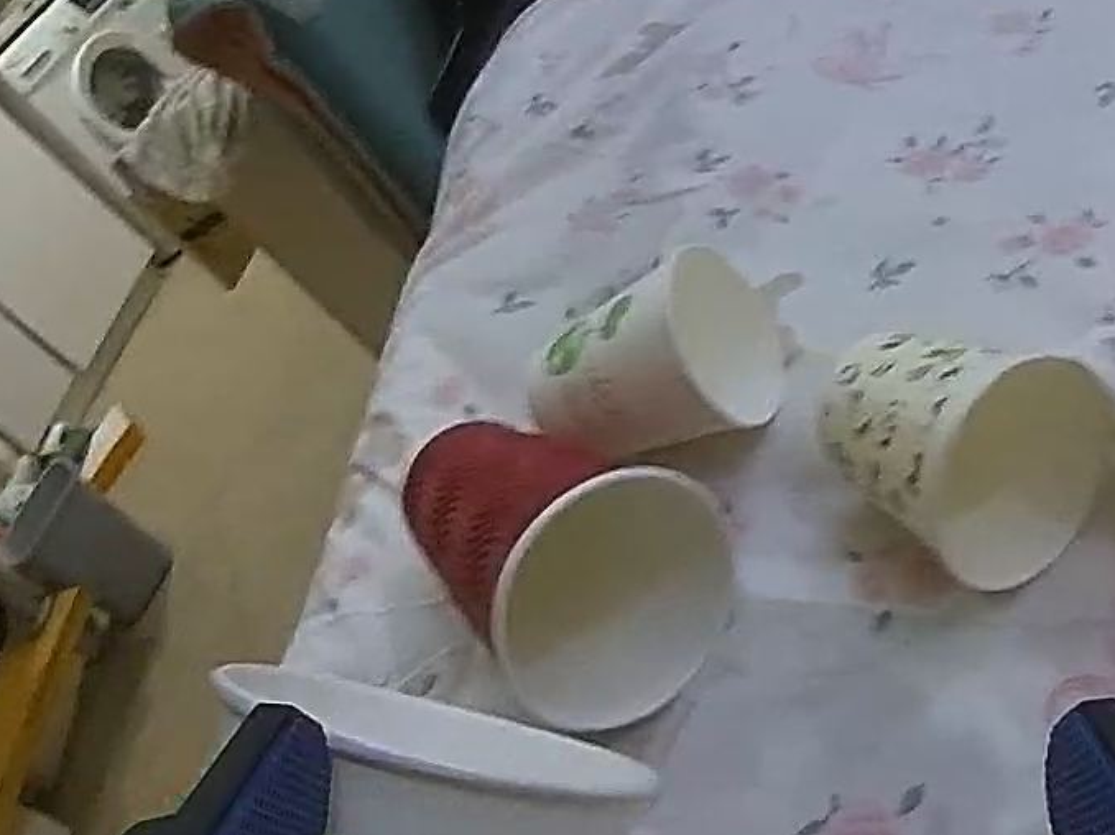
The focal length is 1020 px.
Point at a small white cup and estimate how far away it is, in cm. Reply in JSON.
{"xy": [676, 360], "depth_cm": 33.8}
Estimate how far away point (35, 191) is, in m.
2.23
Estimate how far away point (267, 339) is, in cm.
184.5
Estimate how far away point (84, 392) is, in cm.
230.1
